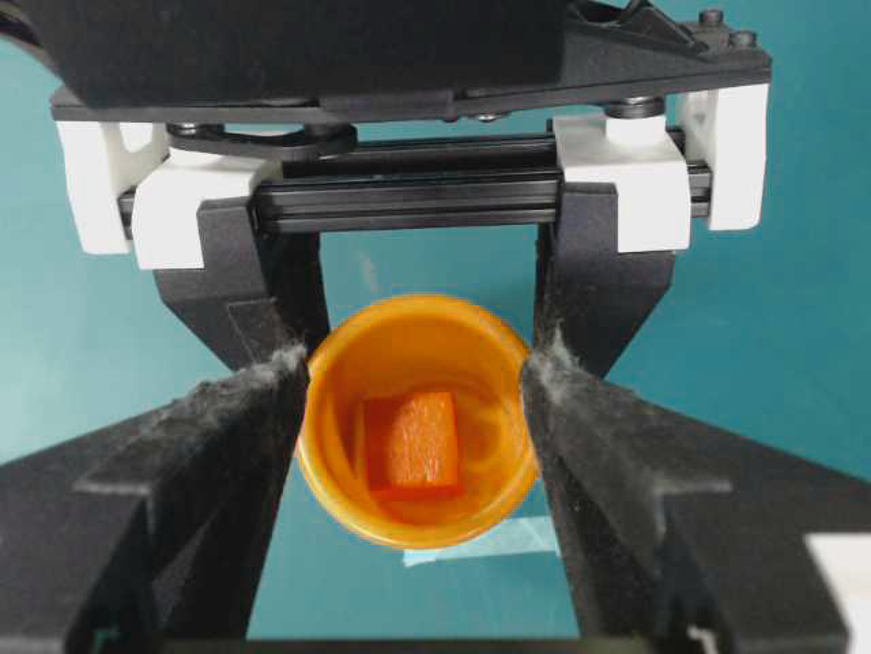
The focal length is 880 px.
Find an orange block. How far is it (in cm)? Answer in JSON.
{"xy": [413, 453], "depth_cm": 16.8}
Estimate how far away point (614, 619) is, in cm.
11.0
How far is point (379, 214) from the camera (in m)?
0.153
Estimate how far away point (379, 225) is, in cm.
15.4
